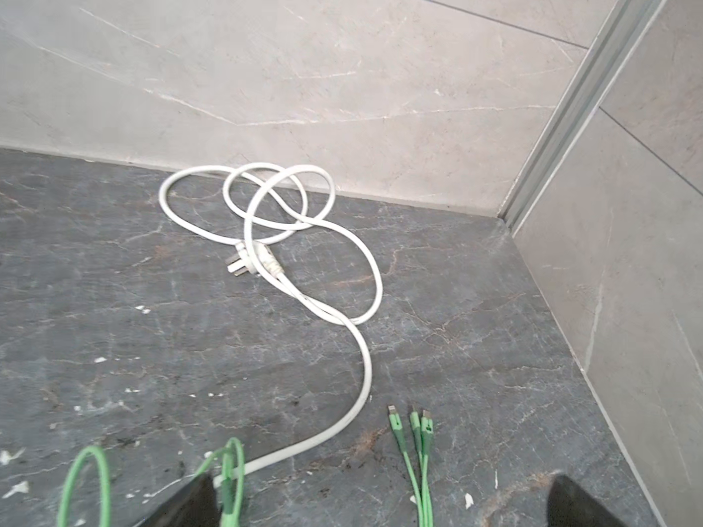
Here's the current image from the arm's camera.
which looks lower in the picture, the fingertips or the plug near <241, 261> In the picture, the fingertips appear lower than the plug near <241, 261>.
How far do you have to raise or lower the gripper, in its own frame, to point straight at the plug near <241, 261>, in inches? The gripper's vertical error to the plug near <241, 261>, expressed in its own frame, is 1.5 in down.
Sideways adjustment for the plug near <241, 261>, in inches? The horizontal offset in the image from the tool tip to the plug near <241, 261> is 5.7 in to the left.
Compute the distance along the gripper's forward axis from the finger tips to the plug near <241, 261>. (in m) Along the gripper's pointing direction, the plug near <241, 261> lies ahead of the fingertips by 0.265 m.
